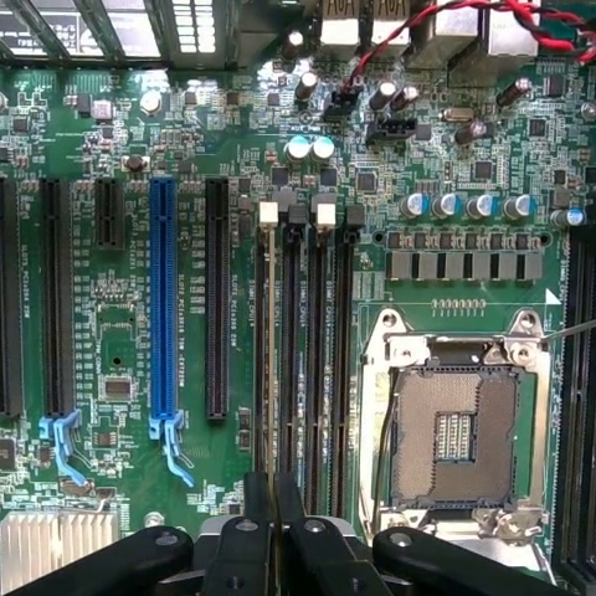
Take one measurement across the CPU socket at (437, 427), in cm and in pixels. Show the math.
True size ≈ 7.8 cm
Edges: (360, 427), (548, 427)
Apparent size = 548 - 360 = 188 px
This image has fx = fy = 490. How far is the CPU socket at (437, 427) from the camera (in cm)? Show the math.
Distance from the camera = focal length × true size / apparent size = 490 × 7.8 / 188 = 20.3 cm
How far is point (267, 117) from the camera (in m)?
0.189
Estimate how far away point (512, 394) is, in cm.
19.7
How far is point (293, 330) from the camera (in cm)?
19.4
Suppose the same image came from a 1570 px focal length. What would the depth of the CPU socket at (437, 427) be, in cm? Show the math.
Distance from the camera = focal length × true size / apparent size = 1570 × 7.8 / 188 = 65.1 cm
